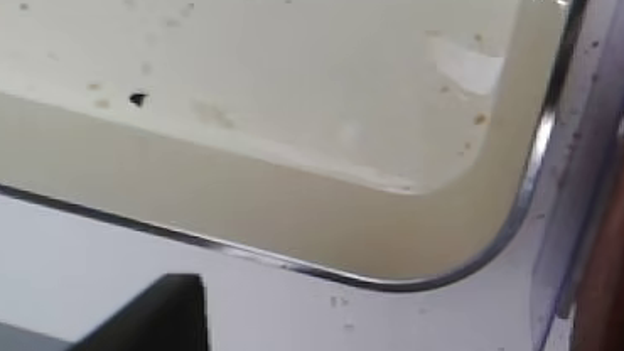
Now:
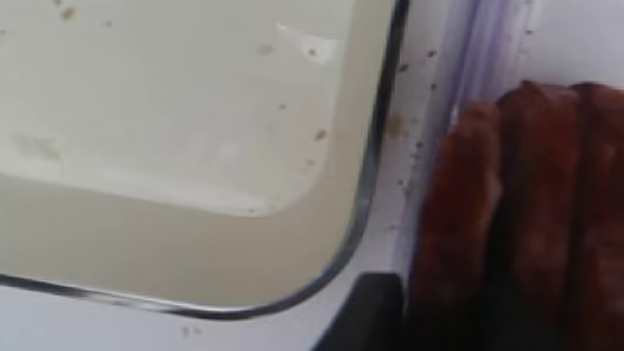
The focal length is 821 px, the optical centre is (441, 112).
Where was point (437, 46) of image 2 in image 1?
[601, 37]
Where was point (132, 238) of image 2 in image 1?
[294, 207]
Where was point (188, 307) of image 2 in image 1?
[346, 277]
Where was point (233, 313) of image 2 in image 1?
[388, 285]
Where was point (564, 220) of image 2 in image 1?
out of view
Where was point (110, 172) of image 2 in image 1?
[276, 144]
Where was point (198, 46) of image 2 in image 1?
[368, 27]
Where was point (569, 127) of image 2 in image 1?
out of view
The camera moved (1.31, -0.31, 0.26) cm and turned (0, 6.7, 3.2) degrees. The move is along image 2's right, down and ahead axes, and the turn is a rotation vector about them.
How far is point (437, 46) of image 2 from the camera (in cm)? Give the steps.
Match in image 1: (601, 37)
Lens distortion: small
With the camera's turn undone = (601, 37) rotated by (0, -6.7, -3.2) degrees = (499, 32)
Parallax in x = 499 - 437 = 62 px
Pixels from centre = 499 - 441 = 58 px
Depth = (focal length * move right - pixels from centre * move ahead) / parallax = (821 * 1.31 - 58 * 0.26) / 62 = (1075.51 - 15.08) / 62 = 1060.43 / 62 = 17.1 cm
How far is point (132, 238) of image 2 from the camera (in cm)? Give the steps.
Match in image 1: (294, 207)
Lens distortion: small
With the camera's turn undone = (294, 207) rotated by (0, -6.7, -3.2) degrees = (198, 221)
Parallax in x = 198 - 132 = 66 px
Pixels from centre = 198 - 441 = -243 px
Depth = (focal length * move right - pixels from centre * move ahead) / parallax = (821 * 1.31 - (-243) * 0.26) / 66 = (1075.51 - (-63.18)) / 66 = 1138.69 / 66 = 17.3 cm
